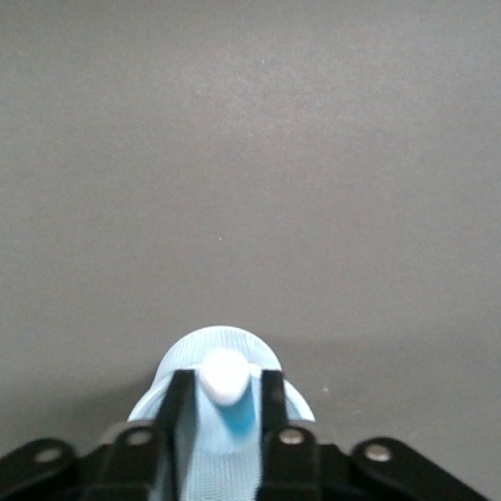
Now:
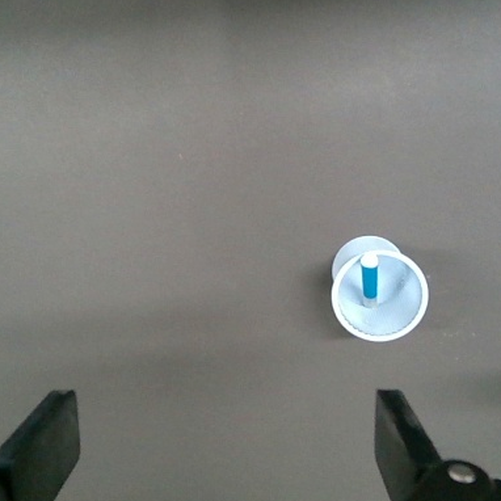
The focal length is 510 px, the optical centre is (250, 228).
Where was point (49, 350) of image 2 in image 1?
out of view
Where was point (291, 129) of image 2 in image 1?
[65, 142]
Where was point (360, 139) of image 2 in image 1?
[188, 156]
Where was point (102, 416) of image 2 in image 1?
out of view
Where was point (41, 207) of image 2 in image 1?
out of view
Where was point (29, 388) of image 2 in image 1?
out of view
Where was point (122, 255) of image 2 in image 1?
out of view
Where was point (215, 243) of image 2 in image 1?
out of view
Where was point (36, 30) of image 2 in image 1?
out of view
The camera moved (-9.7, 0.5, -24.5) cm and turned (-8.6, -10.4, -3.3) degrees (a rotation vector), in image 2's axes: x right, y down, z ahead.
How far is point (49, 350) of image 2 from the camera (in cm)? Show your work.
In image 1: out of view, so can't triangulate
Depth by eye ≈ 62.2 cm
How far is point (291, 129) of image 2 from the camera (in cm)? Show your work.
In image 1: (65, 142)
Lens distortion: small
Without the rotation = (65, 142) rotated by (8.6, 10.4, 3.3) degrees = (167, 59)
Parallax in x = 167 - 291 = -124 px
Pixels from centre = 167 - 250 = -83 px
Depth = (focal length · move right - pixels from centre · move ahead) / parallax = (510 · (-9.7) - (-83) · (-24.5)) / (-124) = (-4947 - 2033.5) / (-124) = -6980.5 / (-124) = 56.3 cm
